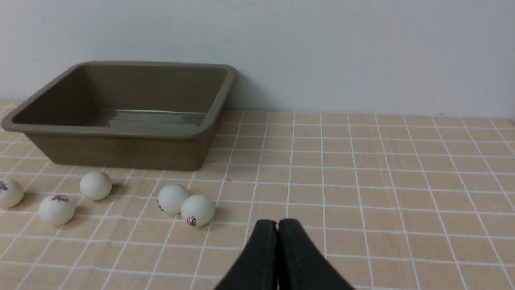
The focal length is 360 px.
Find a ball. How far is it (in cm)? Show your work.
Location: (197, 208)
Opposite edges: (186, 199), (208, 222)
Span in the image = sqrt((208 - 186)^2 + (222 - 199)^2) = 32 px
True span: about 3.9 cm
Depth = focal length * true span / span in the image = 360 * 3.9 / 32 = 43.9 cm
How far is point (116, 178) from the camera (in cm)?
54.8
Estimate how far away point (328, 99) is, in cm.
65.4
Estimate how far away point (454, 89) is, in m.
0.607
